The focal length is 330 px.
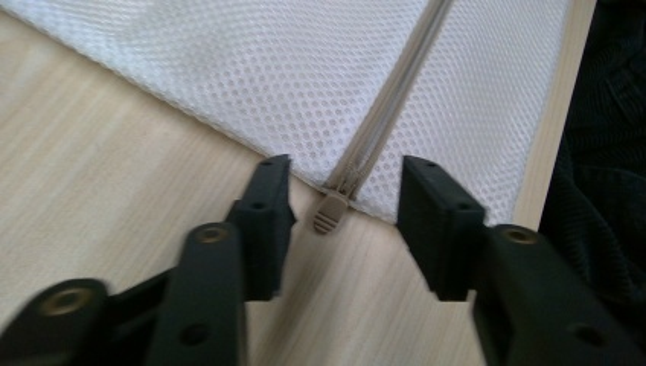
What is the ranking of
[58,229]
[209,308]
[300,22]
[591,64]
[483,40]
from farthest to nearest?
[591,64]
[483,40]
[300,22]
[58,229]
[209,308]

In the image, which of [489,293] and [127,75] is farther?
[127,75]

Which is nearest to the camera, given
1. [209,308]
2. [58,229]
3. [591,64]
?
[209,308]

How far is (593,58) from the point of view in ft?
0.77

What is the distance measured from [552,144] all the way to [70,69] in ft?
0.78

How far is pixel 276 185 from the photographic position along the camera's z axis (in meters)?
0.09

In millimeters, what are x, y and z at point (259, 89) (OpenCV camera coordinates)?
(-29, -43, 150)

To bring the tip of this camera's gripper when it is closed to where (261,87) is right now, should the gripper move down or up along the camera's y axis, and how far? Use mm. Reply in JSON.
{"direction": "up", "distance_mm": 46}

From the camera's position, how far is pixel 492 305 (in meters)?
0.07

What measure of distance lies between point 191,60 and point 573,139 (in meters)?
0.26

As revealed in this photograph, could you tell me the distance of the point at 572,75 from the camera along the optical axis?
0.20m

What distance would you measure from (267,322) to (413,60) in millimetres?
146

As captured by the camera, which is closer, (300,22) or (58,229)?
(58,229)

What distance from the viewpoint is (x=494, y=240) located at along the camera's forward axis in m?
0.07

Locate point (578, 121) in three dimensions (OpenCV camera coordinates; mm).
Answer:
(182, -44, 234)

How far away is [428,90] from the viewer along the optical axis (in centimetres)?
17.3

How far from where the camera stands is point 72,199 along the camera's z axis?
0.393ft

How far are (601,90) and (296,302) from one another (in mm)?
269

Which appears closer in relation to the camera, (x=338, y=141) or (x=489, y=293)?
(x=489, y=293)

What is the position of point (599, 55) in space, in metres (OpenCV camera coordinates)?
(0.197, -0.091, 0.234)

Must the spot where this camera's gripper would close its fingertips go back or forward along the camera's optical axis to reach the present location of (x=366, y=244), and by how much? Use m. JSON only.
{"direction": "forward", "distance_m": 0.030}

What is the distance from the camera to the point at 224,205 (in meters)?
0.13

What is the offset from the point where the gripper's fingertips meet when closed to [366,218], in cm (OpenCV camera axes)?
(0.9, 1.4, 3.4)

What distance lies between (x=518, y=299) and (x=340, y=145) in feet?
0.34

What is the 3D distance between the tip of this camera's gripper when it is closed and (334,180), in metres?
0.04

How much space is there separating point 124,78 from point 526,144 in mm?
199

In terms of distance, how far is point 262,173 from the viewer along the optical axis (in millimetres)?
93
